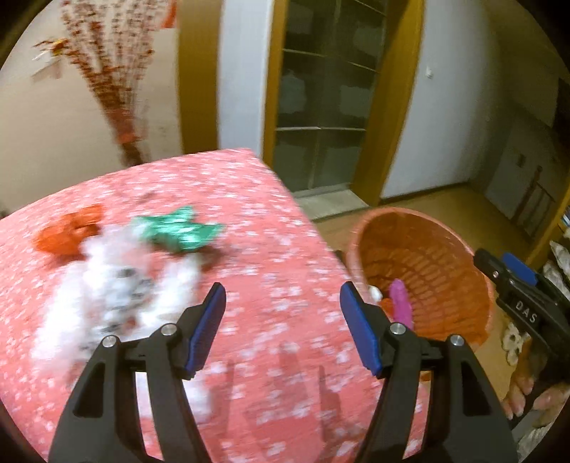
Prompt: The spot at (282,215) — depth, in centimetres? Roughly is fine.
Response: The camera is 30 centimetres from the spot at (282,215).

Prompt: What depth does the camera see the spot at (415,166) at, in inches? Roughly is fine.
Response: 65 inches, roughly.

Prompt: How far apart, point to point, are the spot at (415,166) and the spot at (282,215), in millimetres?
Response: Roughly 1904 millimetres.

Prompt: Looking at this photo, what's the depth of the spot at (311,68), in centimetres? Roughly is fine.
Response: Around 104 centimetres.

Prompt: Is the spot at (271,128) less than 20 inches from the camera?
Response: No

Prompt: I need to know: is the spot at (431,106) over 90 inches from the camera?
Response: No

